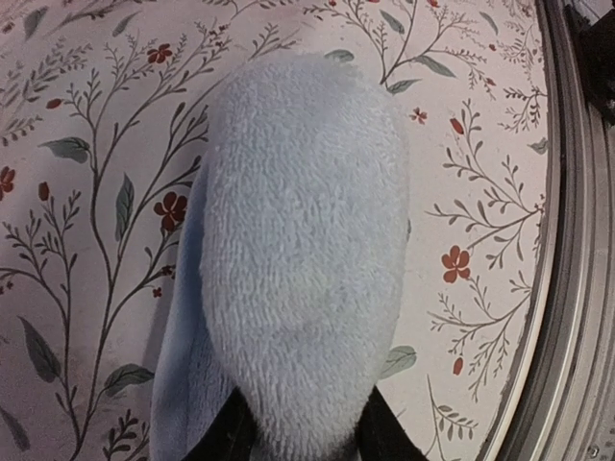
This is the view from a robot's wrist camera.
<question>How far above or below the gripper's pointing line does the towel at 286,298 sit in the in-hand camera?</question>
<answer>1.7 inches up</answer>
